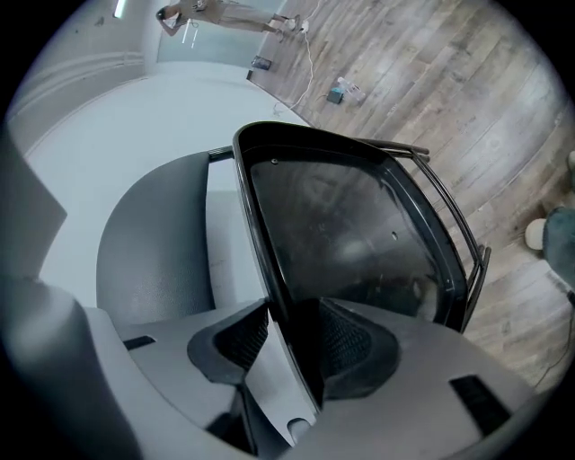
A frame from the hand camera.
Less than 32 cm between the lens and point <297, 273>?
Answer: Yep.
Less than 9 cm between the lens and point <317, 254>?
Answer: Nope.
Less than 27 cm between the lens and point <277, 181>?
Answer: Yep.
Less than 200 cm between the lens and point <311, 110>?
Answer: Yep.
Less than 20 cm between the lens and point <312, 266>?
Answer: Yep.
